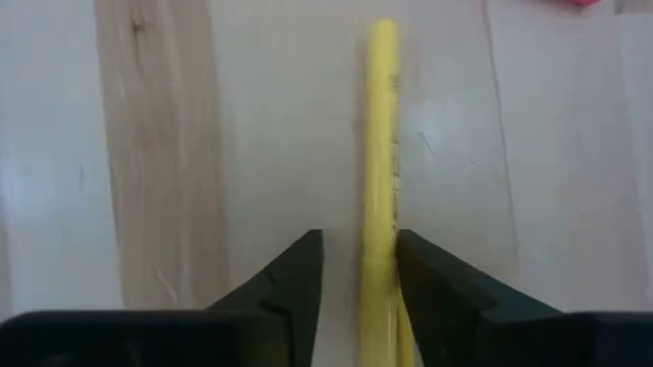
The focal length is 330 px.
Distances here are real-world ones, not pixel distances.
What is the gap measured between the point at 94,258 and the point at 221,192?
0.044m

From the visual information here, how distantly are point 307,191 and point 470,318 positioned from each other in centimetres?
5.6

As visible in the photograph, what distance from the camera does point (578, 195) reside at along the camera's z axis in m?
0.103

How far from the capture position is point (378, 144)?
95mm

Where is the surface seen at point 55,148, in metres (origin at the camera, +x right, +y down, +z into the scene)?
(-0.083, -0.011, 0.100)

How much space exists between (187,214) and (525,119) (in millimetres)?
109

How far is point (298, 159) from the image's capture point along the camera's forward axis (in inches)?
3.93

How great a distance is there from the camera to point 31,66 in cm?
9.9

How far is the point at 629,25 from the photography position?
0.339 feet

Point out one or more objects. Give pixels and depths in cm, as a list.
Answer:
- yellow pen [383,153]: 9.4 cm

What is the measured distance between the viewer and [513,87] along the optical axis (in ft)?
0.337

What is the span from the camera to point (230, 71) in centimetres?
10.1

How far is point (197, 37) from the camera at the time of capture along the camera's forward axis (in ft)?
0.329

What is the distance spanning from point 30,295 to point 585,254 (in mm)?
172

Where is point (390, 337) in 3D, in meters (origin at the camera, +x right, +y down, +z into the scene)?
(0.018, 0.044, 0.095)
